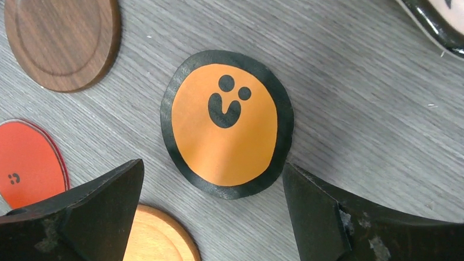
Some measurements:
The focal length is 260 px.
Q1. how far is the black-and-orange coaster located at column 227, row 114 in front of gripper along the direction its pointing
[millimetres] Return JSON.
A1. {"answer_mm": 27}

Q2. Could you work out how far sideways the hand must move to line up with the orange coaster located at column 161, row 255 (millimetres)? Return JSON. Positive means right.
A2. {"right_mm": -36}

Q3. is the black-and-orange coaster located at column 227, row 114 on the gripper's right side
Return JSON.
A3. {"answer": true}

